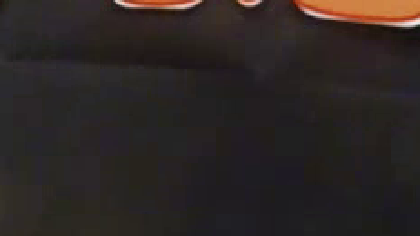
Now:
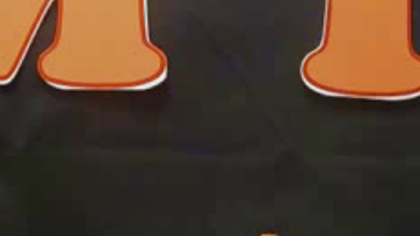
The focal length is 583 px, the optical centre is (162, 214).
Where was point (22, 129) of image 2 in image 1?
[267, 58]
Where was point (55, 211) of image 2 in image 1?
[295, 151]
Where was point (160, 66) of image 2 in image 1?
out of view
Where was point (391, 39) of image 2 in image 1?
out of view
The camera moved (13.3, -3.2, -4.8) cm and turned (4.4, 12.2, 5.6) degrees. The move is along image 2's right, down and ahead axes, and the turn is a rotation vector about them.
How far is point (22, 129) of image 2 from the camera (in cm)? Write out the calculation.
Same point in image 1: (267, 58)
Lens distortion: too large to triangulate
Depth ≈ 68.0 cm
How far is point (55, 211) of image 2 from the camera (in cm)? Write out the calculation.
Same point in image 1: (295, 151)
Lens distortion: too large to triangulate
Depth ≈ 69.4 cm
